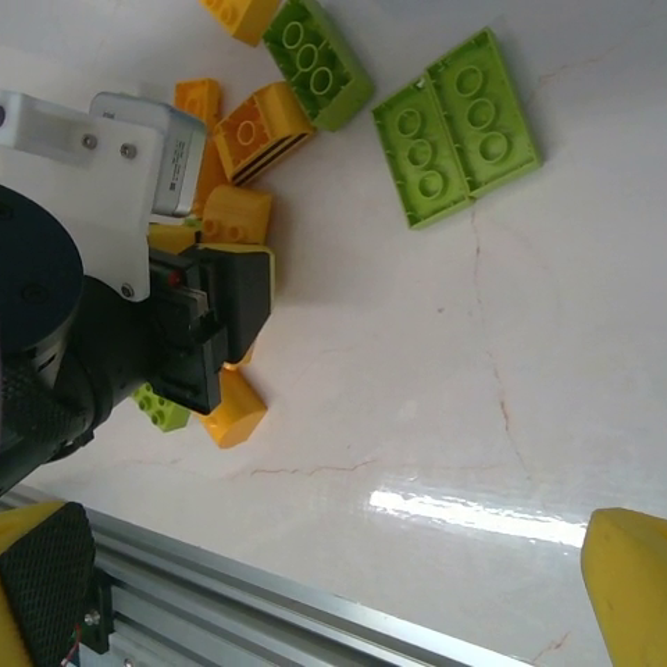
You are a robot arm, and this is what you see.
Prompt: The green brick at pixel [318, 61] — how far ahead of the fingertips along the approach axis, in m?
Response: 0.234

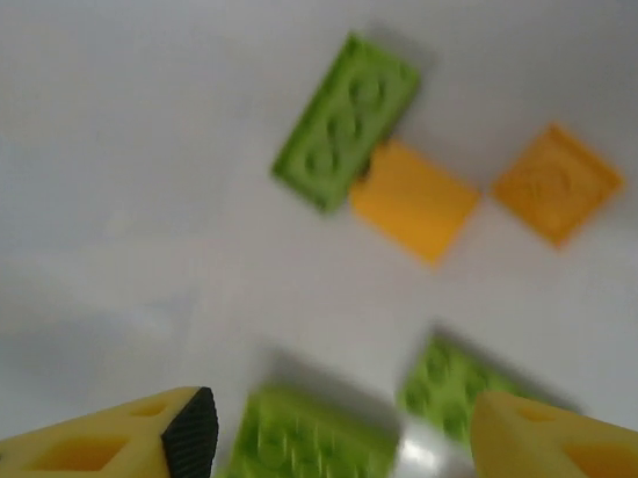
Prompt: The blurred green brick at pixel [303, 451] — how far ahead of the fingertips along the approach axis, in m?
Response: 0.056

